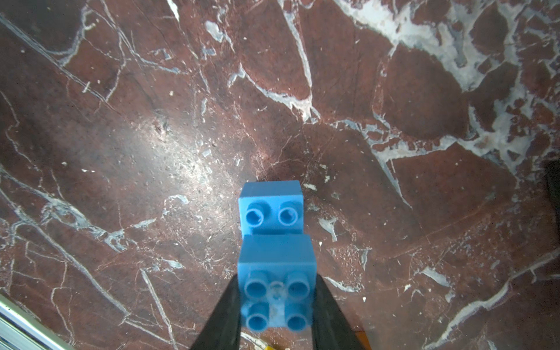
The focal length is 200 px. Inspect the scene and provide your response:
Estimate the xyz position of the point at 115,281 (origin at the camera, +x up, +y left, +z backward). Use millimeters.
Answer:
(-97, 152, -186)

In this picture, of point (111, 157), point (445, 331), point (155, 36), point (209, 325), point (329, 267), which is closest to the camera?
point (209, 325)

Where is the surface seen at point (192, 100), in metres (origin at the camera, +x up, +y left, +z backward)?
(0.046, 0.057, -0.137)

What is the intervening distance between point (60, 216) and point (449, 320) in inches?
14.63

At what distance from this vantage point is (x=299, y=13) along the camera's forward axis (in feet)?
0.40

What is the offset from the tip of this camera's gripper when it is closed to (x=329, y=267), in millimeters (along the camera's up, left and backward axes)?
(-31, -49, -83)

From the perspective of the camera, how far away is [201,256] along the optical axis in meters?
0.18

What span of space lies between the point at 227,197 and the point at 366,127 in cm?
11.6

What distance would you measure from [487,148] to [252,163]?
17.4cm

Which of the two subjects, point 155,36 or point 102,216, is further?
point 102,216

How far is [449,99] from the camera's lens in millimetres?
134

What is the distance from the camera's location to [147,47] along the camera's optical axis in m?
0.13

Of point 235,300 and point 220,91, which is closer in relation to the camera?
point 235,300

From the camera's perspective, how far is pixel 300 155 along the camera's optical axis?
148 millimetres

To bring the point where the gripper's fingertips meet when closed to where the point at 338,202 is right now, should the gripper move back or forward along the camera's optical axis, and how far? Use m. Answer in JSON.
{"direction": "forward", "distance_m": 0.064}

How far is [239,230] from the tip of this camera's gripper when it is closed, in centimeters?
7.9

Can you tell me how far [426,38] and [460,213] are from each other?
0.13 m

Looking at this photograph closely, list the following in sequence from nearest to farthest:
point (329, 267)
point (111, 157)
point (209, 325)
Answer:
point (209, 325), point (111, 157), point (329, 267)

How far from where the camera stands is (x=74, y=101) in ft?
0.45

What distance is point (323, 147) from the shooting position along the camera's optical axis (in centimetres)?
14.6

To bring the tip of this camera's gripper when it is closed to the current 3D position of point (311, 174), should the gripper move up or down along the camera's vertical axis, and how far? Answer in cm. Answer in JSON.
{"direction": "up", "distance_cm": 4.9}

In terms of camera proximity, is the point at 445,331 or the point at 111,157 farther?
the point at 445,331

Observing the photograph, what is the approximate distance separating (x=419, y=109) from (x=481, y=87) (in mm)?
41

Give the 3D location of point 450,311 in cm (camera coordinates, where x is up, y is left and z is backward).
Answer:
(-12.8, -17.3, -19.3)

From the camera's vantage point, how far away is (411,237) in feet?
0.55

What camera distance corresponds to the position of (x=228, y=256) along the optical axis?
176mm

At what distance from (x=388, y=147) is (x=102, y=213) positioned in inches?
9.24
